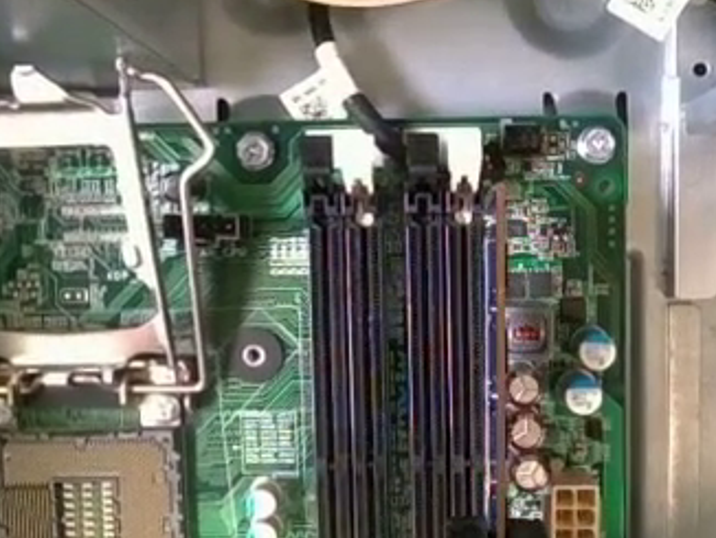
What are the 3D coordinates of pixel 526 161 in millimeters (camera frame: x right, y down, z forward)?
(36, -23, 182)

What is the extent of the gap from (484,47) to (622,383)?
0.080 metres

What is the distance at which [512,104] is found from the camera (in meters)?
0.193

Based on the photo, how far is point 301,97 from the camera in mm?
194

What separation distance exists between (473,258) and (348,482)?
0.178 feet

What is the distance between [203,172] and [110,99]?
27mm

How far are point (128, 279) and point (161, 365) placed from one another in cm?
2.0

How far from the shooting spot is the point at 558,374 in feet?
0.582

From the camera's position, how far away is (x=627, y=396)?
183 mm

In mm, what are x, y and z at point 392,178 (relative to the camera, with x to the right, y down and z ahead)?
(7, -18, 177)

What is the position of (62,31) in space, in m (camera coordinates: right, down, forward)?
(-0.047, -0.038, 0.144)

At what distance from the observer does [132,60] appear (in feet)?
0.537

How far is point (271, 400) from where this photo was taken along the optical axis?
18.8cm

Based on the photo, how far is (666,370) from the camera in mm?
193

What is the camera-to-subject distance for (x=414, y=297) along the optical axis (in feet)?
0.589

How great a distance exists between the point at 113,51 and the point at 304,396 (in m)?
0.078

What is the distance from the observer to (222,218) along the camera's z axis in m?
0.185
